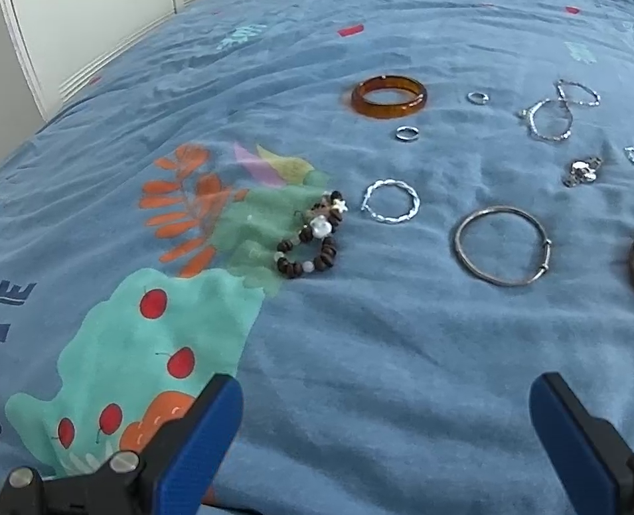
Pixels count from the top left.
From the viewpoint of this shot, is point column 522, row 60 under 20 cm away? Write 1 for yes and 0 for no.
0
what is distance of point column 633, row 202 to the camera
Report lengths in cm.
About 25.2 cm.
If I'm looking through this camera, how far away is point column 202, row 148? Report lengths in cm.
About 36.5 cm.
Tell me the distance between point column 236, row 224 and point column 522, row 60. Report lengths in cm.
About 40.9 cm.
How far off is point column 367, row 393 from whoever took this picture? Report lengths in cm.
About 20.3 cm.
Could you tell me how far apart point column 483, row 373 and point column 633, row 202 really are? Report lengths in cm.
About 20.4 cm.
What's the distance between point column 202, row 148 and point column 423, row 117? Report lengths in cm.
About 20.9 cm.
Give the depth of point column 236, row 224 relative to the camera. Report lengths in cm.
About 30.1 cm.
